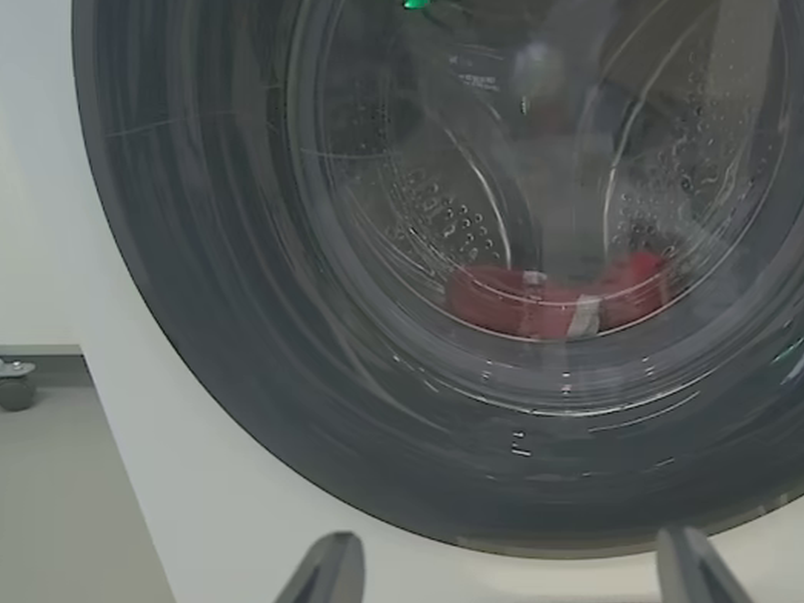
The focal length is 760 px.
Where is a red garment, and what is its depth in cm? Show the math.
Pixel: (508, 300)
Edge pixels: (446, 308), (667, 289)
Size in pixels = √((667 - 446)² + (308 - 289)²) = 222 px
Actual size ≈ 14.4 cm
Depth = focal length · actual size / size in pixels = 760 · 14.4 / 222 = 49.3 cm
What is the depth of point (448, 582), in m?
0.522
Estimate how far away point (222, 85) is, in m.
0.358
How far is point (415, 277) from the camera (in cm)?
48.5
